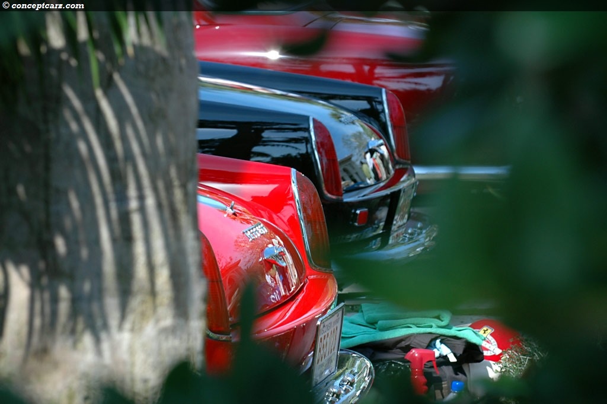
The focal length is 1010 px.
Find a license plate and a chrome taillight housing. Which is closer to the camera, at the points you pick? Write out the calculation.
License plate: at (327, 344), depth ≈ 236.9 cm
Chrome taillight housing: at (214, 294), depth ≈ 206.4 cm
Comparison: 206.4 < 236.9
Closer: chrome taillight housing
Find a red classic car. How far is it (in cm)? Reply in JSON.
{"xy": [279, 273], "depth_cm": 228.3}
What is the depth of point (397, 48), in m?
1.062
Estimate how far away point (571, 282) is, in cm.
100.6
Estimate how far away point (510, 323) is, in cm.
102.9
